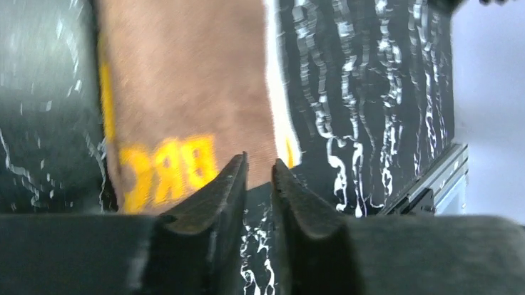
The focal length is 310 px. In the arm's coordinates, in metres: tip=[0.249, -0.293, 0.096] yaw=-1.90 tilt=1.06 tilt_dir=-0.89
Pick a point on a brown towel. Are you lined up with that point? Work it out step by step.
Brown towel: at (188, 112)
Where the gripper would land, going straight down: (189, 153)
Offset right in the image ≈ -0.001 m
Offset up in the image ≈ 0.025 m
Image right, in the arm's axes = (cos(yaw), sin(yaw)) = (cos(-1.90), sin(-1.90)) = (-0.323, -0.946)
Image up, in the arm's axes = (-sin(yaw), cos(yaw)) = (0.946, -0.323)
Move = offset right × image right + offset up × image up = -0.001 × (-0.323, -0.946) + 0.025 × (0.946, -0.323) = (0.024, -0.007) m
New position = tip + move = (0.249, -0.293) + (0.024, -0.007) = (0.273, -0.300) m
Distance to move = √(0.024² + (-0.007)²) = 0.025 m
Lined up (within 0.02 m)? 0.025 ≥ 0.02, so no
